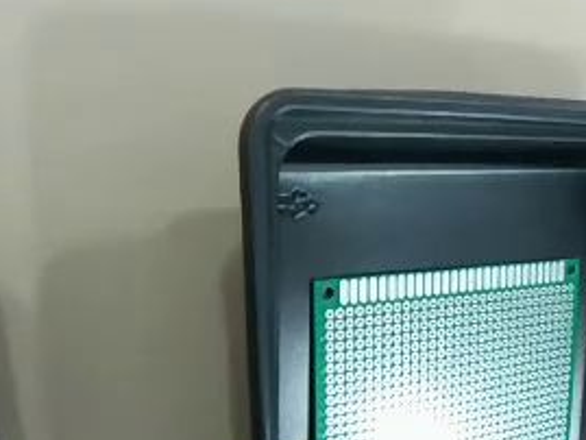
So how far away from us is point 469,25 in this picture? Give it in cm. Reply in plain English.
The estimated depth of point 469,25 from the camera is 20.1 cm.
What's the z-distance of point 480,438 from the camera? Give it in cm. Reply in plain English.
The distance between the lens and point 480,438 is 17.3 cm.
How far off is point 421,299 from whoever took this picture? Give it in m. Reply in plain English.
Measured from the camera, point 421,299 is 0.166 m away.
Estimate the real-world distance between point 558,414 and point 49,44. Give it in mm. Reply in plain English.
The vector from point 558,414 to point 49,44 has a length of 147 mm.
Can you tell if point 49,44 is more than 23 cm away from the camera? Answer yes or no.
No.
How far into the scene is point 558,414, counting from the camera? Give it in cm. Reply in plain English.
Along the camera's viewing axis, point 558,414 is 18.0 cm out.
